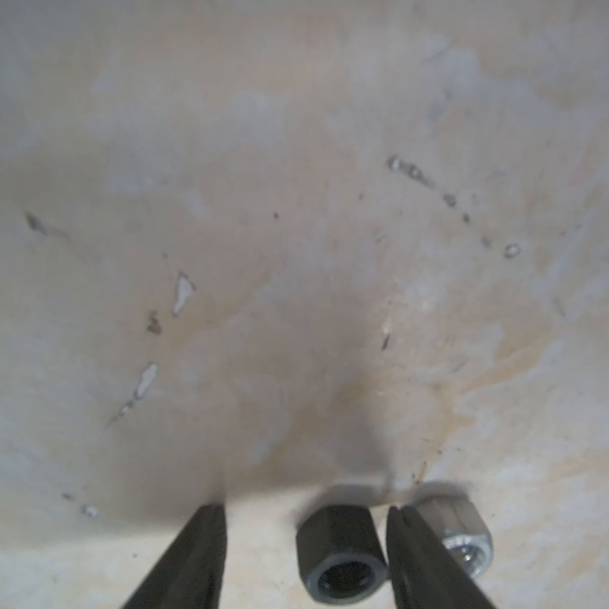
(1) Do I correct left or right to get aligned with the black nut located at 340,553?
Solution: right
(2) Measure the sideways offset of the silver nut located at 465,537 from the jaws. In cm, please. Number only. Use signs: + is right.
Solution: 4.8
